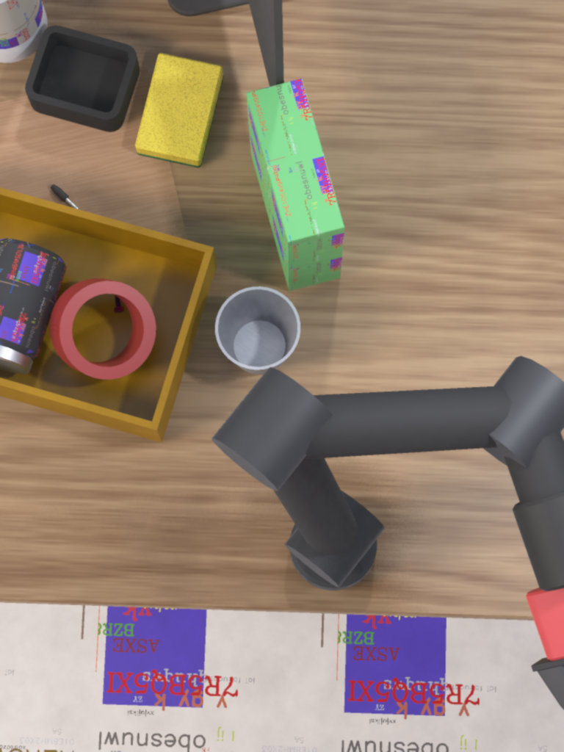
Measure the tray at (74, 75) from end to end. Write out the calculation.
True span ≈ 11.1 cm
Endpoints: (32, 64), (133, 92)
Span in pixels = √((133 − 32)² + (92 − 64)²) = 105 px
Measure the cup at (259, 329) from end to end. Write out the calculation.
True span ≈ 8.9 cm
Endpoints: (225, 301), (290, 354)
Span in pixels = √((290 − 225)² + (354 − 301)²) = 84 px
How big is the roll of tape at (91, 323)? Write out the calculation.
True span ≈ 10.8 cm
Endpoints: (54, 308), (151, 347)
Span in pixels = √((151 − 54)² + (347 − 308)²) = 105 px
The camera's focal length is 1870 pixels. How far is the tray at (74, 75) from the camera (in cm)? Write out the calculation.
Depth = focal length × true span / span in pixels = 1870 × 11.1 / 105 = 197.7 cm
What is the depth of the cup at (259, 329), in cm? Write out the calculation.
Depth = focal length × true span / span in pixels = 1870 × 8.9 / 84 = 198.1 cm
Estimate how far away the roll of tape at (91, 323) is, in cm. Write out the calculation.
Depth = focal length × true span / span in pixels = 1870 × 10.8 / 105 = 192.3 cm
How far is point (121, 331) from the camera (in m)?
1.99
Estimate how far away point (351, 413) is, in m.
1.50
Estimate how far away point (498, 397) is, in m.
1.55
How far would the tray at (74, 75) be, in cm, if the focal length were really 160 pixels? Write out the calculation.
Depth = focal length × true span / span in pixels = 160 × 11.1 / 105 = 16.9 cm
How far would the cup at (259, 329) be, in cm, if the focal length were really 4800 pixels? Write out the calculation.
Depth = focal length × true span / span in pixels = 4800 × 8.9 / 84 = 508.6 cm
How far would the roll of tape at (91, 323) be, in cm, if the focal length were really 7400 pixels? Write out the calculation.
Depth = focal length × true span / span in pixels = 7400 × 10.8 / 105 = 761.1 cm
